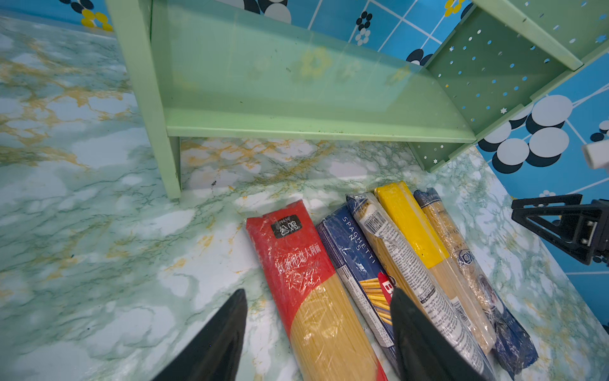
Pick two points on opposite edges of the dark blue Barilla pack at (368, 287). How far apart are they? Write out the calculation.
True size ≈ 5.4 cm
Endpoints: (352, 297), (388, 277)
Size in pixels = √((388 − 352)² + (297 − 277)²) = 41 px
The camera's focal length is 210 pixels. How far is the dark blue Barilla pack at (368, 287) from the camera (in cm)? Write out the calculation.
Distance = focal length × true size ÷ size in pixels = 210 × 5.4 ÷ 41 = 27.7 cm
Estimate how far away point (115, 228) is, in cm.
21.9
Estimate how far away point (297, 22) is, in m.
0.441
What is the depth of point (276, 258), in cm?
24.2
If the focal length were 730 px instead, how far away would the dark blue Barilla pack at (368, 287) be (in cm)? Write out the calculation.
Distance = focal length × true size ÷ size in pixels = 730 × 5.4 ÷ 41 = 96.1 cm
